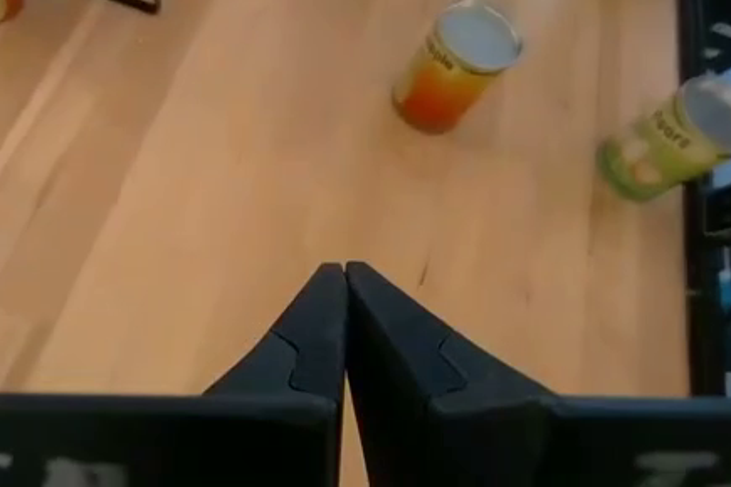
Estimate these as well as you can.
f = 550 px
fingertips to the orange can at column 471, row 49 (centimetres): 33
the green-labelled can at column 703, row 128 left or right of hand: right
the green-labelled can at column 703, row 128 distance from viewpoint (centimetres): 40
